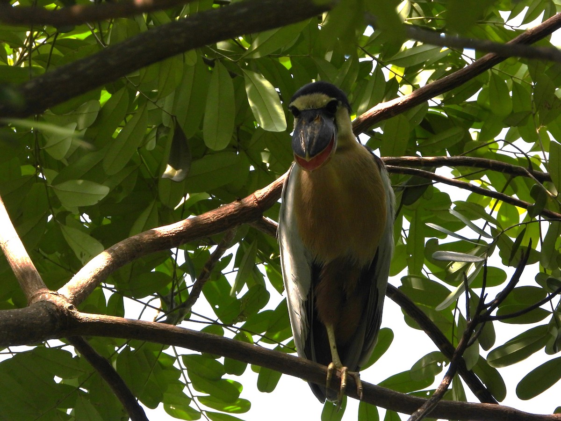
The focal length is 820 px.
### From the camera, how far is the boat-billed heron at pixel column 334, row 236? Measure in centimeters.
116.7

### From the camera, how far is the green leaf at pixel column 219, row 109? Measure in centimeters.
101.6

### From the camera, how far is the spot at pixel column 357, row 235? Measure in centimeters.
116.6

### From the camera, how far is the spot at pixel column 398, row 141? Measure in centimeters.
111.5

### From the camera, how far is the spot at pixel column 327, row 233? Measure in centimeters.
116.8

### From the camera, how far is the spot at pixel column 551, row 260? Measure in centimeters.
105.2

